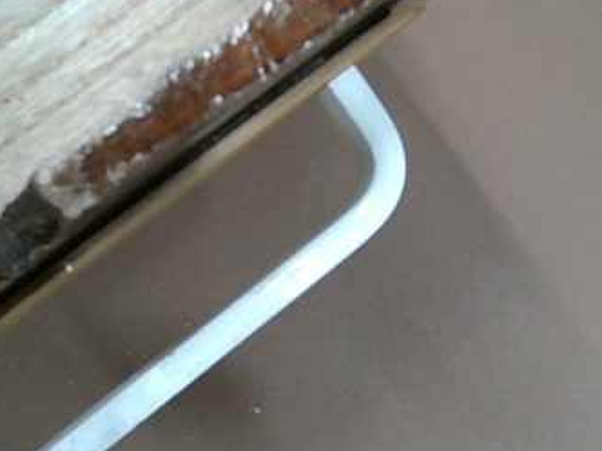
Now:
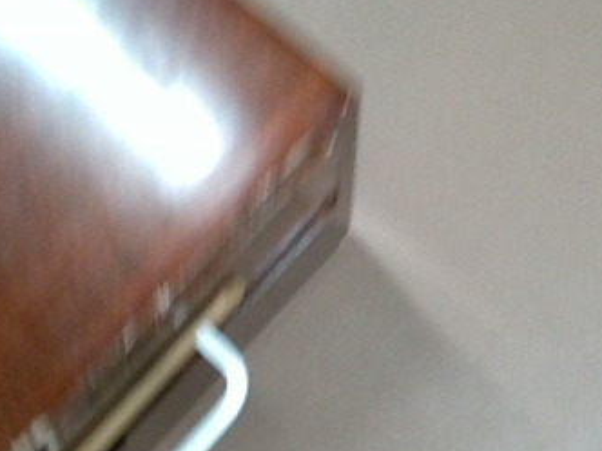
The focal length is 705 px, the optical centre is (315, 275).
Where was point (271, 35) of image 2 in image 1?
out of view
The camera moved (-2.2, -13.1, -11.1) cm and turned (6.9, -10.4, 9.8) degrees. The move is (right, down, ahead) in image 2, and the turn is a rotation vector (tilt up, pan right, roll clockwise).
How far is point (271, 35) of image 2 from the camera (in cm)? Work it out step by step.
Same point in image 1: out of view, so can't triangulate
Depth ≈ 22.2 cm
